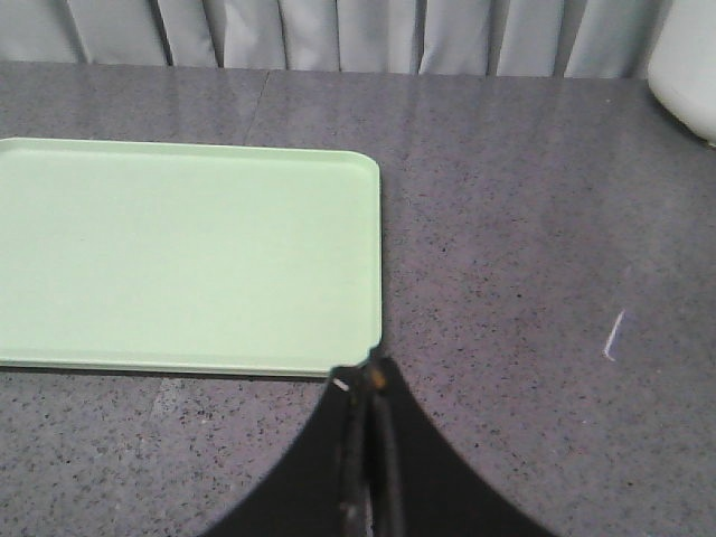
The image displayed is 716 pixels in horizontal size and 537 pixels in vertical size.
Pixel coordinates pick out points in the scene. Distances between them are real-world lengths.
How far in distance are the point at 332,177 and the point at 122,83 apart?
1.026ft

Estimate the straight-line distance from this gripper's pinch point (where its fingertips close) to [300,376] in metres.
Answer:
0.225

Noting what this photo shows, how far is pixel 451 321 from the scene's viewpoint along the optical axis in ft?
1.230

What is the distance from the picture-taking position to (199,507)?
0.908ft

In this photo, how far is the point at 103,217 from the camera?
1.462 ft

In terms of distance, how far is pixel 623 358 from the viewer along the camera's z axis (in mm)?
355

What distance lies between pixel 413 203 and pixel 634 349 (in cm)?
20.7

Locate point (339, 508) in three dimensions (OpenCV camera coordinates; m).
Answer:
(-0.002, 0.030, 0.066)

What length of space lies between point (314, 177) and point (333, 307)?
16.5cm

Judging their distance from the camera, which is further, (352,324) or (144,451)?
(352,324)

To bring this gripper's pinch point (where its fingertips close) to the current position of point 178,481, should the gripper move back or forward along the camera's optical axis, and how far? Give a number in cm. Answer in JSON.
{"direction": "forward", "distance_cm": 17.0}

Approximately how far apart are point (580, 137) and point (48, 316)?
51.4 centimetres

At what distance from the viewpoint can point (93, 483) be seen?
0.284m

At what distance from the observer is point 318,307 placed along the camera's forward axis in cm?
37.9

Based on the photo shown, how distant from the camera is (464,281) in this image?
40.5 centimetres

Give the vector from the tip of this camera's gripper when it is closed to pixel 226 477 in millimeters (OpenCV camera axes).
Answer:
(-70, 83, 172)

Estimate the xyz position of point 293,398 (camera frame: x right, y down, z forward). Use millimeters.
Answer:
(-36, 84, 325)

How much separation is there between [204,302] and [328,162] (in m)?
0.202

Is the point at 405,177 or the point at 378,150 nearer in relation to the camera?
the point at 405,177

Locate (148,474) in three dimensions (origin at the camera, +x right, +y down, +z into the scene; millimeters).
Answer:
(-107, 114, 288)

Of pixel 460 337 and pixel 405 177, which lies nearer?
pixel 460 337

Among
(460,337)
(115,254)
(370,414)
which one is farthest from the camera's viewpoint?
(115,254)

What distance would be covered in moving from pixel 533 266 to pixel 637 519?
0.189 metres

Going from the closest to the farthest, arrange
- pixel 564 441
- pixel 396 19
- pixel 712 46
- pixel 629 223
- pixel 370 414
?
1. pixel 370 414
2. pixel 564 441
3. pixel 629 223
4. pixel 712 46
5. pixel 396 19

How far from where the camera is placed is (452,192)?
19.40 inches

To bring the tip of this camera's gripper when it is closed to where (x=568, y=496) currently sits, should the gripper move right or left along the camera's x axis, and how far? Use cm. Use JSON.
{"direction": "right", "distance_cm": 10.7}

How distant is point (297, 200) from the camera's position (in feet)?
1.550
